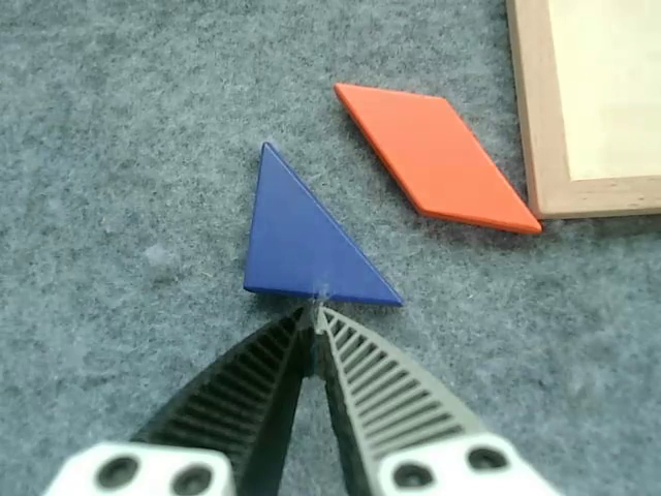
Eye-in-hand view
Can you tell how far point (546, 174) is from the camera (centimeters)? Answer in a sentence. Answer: Relative to the camera, point (546, 174) sits at a depth of 13.3 centimeters.
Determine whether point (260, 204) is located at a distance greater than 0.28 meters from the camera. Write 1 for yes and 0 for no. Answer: 0
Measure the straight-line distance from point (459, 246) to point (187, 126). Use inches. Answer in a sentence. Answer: The vector from point (459, 246) to point (187, 126) has a length of 3.8 inches.
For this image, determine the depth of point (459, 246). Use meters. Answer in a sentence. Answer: Relative to the camera, point (459, 246) sits at a depth of 0.139 meters.
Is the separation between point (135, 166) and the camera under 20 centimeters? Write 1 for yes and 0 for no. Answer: 1
